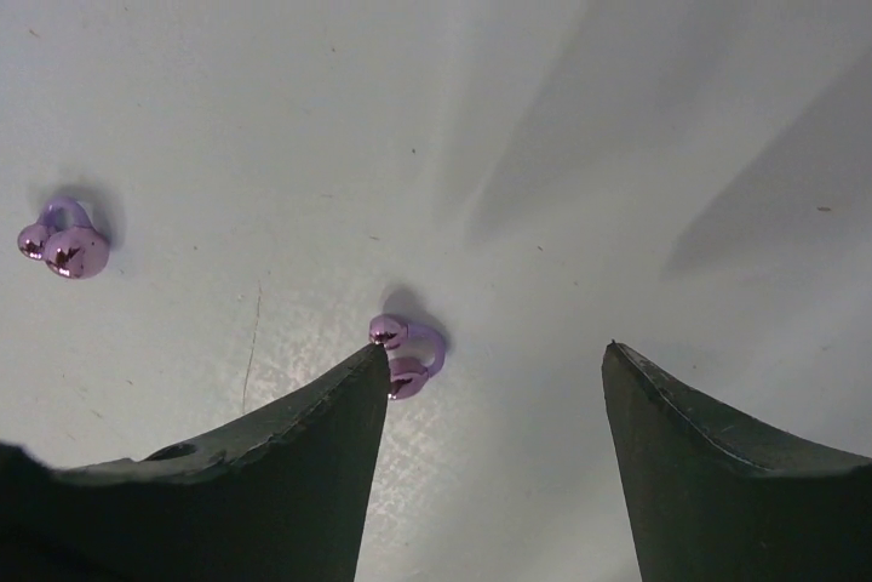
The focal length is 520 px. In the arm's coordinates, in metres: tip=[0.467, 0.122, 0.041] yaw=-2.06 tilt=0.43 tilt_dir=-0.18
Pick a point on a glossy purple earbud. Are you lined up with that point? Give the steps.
Glossy purple earbud: pixel (74, 254)
Spot straight below the gripper: (507, 307)
Error right in the picture: about -0.144 m
Error up in the picture: about 0.016 m
Picture right, in the arm's axes = (cos(yaw), sin(yaw)) = (cos(-2.06), sin(-2.06)) = (-0.470, -0.883)
Picture up, in the arm's axes = (-sin(yaw), cos(yaw)) = (0.883, -0.470)
Move = error right * picture right + error up * picture up = -0.144 * (-0.470, -0.883) + 0.016 * (0.883, -0.470) = (0.082, 0.120) m
Goal = tip + move = (0.467, 0.122) + (0.082, 0.120) = (0.549, 0.242) m
Distance to move = sqrt(0.082^2 + 0.120^2) = 0.145 m
Lined up (within 0.02 m)? 0.145 >= 0.02, so no
